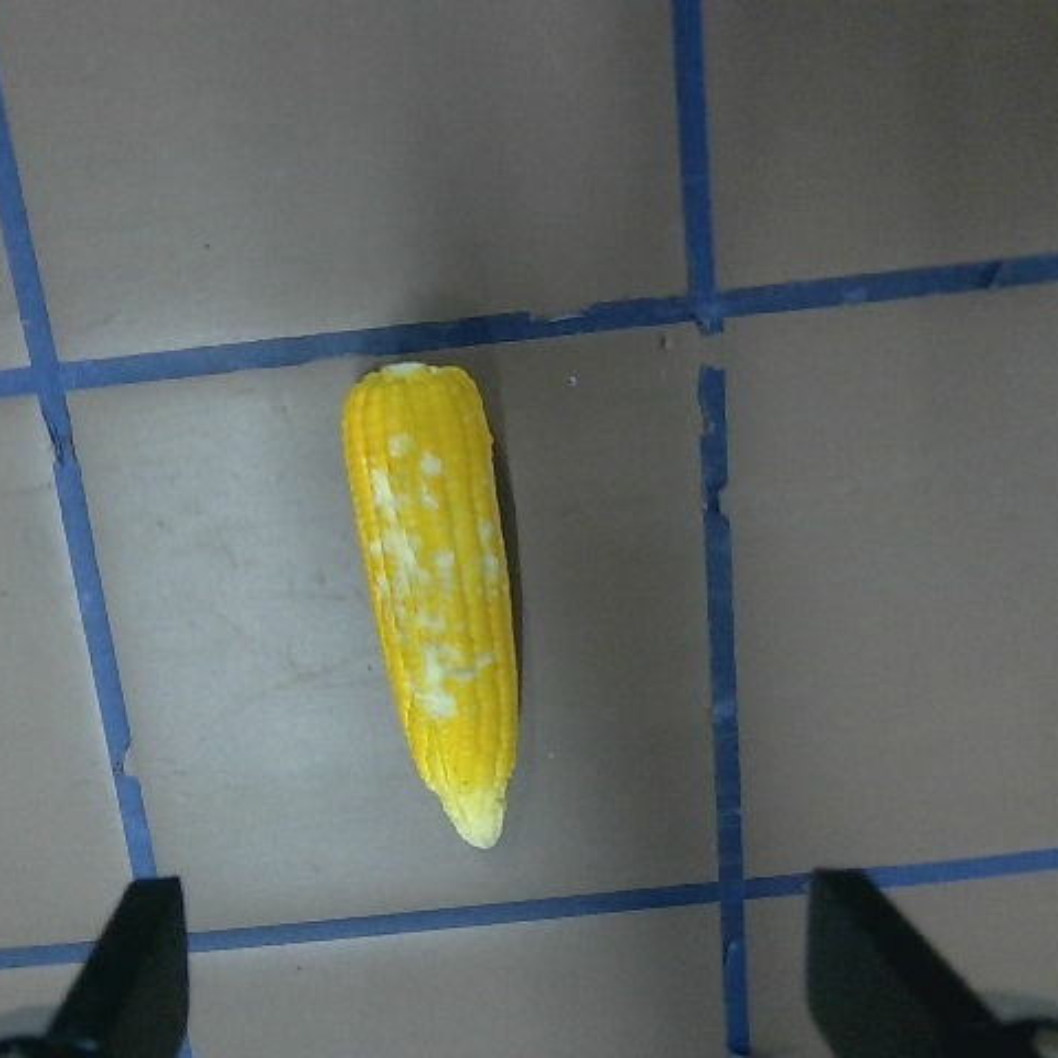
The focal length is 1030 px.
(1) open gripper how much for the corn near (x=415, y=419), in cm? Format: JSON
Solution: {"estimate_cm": 4.6}
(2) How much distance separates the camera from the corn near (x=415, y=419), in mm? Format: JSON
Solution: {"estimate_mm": 326}
